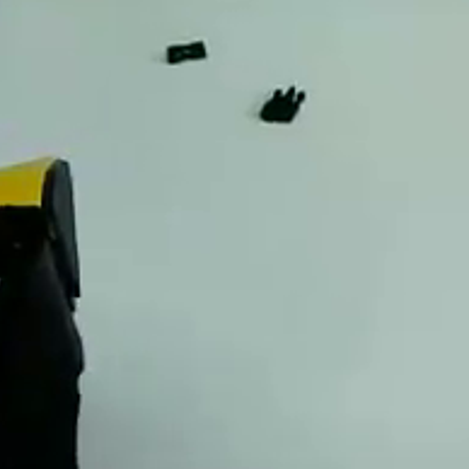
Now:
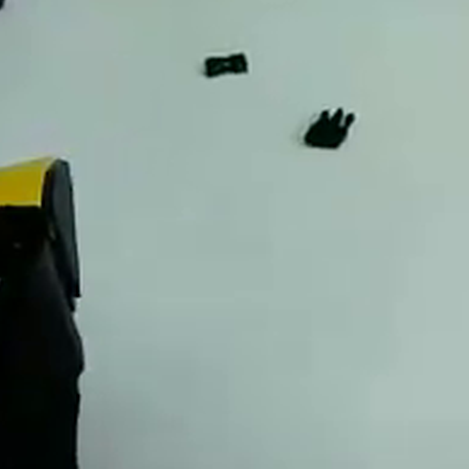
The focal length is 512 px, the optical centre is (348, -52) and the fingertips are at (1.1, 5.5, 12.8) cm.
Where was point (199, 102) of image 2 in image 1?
[164, 89]
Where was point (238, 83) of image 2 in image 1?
[198, 69]
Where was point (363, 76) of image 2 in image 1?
[321, 68]
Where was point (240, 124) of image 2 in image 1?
[204, 111]
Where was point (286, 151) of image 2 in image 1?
[250, 136]
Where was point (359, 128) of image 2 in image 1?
[313, 110]
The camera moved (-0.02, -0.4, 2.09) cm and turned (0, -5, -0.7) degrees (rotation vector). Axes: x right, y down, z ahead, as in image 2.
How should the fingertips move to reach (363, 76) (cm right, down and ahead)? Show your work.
Match in image 1: (321, 68)
Lens distortion: too large to triangulate
Depth: about 33.7 cm
Right of the camera: about 1.1 cm
Down from the camera: about 8.6 cm
Offset = (right, down, depth) - fingertips = (1.1, 8.6, 33.7) - (1.1, 5.5, 12.8) = (0.0, 3.1, 20.9) cm
If I closed now, would that point be between the fingertips? no
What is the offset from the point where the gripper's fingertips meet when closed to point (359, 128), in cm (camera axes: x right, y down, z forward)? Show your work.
Match in image 1: (313, 110)
Lens distortion: too large to triangulate
Depth: about 27.1 cm
Right of the camera: about 0.6 cm
Down from the camera: about 9.9 cm
Offset = (right, down, depth) - fingertips = (0.6, 9.9, 27.1) - (1.1, 5.5, 12.8) = (-0.5, 4.4, 14.3) cm
If I closed now, would that point be between the fingertips? no
